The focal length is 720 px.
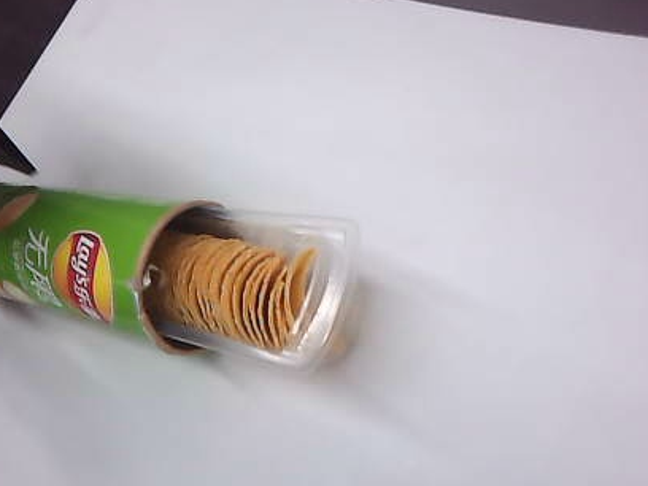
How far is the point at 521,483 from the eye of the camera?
25.2 centimetres

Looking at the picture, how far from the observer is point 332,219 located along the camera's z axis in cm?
33.7

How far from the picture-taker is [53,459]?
362mm

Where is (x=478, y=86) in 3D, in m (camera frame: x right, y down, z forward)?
(0.068, -0.069, 0.331)

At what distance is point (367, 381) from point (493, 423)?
0.05 m

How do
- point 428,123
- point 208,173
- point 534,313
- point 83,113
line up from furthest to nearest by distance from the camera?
1. point 83,113
2. point 208,173
3. point 428,123
4. point 534,313

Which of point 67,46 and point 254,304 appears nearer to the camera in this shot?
point 254,304

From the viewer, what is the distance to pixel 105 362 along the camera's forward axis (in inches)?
14.72

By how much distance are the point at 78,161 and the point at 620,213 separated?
0.33 meters

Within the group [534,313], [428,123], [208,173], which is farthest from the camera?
[208,173]

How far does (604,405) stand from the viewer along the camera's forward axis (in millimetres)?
250

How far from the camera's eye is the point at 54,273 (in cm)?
32.4

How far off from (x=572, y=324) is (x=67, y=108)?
0.37 metres

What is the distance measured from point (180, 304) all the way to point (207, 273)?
1.8cm

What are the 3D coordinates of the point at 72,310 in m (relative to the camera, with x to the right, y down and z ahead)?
(-0.119, 0.032, 0.334)

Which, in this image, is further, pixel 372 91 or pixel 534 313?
pixel 372 91

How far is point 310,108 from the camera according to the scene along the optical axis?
37.8 centimetres

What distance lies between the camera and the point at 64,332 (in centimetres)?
39.9

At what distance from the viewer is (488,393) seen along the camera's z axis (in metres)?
0.27

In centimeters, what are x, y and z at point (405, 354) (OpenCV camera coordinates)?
(3.3, 4.5, 29.3)

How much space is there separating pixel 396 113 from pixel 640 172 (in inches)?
4.45

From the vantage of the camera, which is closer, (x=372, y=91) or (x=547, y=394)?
(x=547, y=394)

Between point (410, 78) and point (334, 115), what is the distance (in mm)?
41
